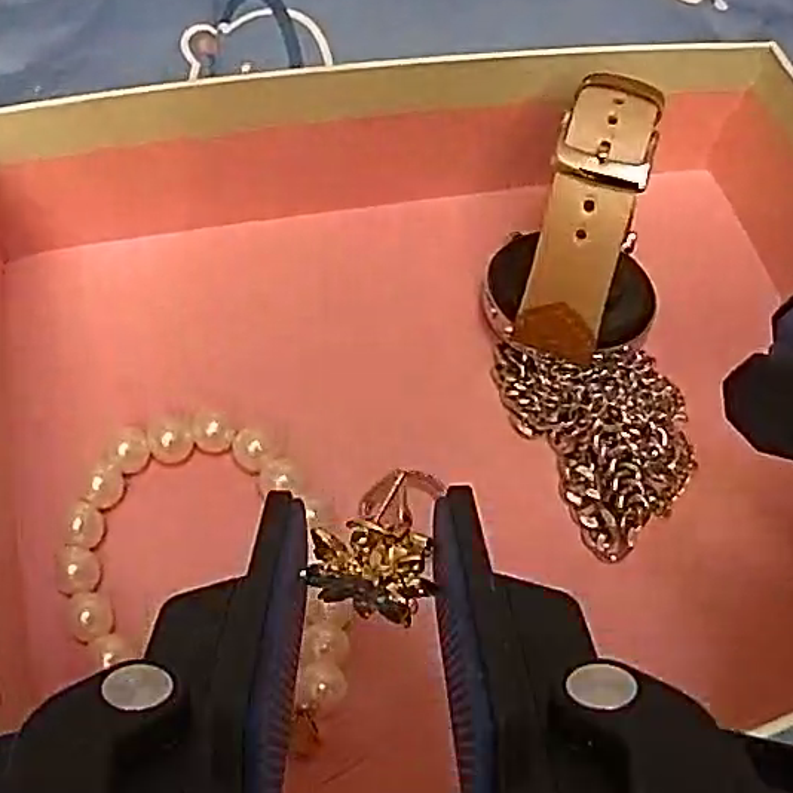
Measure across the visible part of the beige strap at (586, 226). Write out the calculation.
Real span ≈ 5.9 cm
Edges: (556, 355), (622, 78)
Apparent span = sqrt((622 - 556)^2 + (355 - 78)^2) = 285 px
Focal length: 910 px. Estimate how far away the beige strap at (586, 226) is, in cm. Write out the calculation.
Depth = focal length * real span / apparent span = 910 * 5.9 / 285 = 18.8 cm
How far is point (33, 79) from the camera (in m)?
0.237
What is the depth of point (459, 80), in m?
0.199
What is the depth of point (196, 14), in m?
0.246
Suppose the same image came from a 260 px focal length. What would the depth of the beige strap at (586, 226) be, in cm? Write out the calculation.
Depth = focal length * real span / apparent span = 260 * 5.9 / 285 = 5.4 cm
